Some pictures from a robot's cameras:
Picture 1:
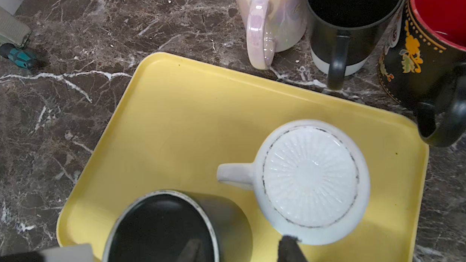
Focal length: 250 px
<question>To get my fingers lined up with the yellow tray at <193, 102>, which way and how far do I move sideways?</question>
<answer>62 millimeters left</answer>
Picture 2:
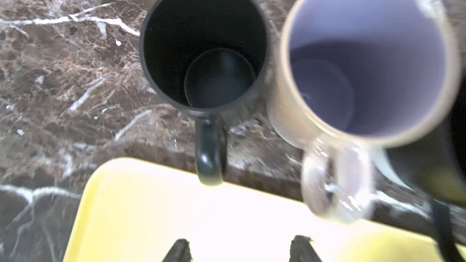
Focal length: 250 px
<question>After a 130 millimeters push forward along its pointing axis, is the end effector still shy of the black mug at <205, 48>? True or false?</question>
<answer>true</answer>
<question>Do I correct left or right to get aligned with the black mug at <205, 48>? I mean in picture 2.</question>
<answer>left</answer>
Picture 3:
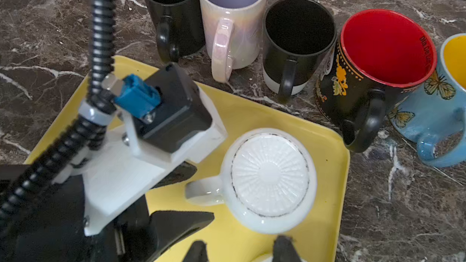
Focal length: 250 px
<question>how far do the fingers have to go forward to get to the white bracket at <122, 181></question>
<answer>41 millimeters</answer>
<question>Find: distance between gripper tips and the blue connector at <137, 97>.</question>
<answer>73 millimeters</answer>
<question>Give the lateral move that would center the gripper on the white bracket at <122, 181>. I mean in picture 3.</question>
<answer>61 millimeters left</answer>
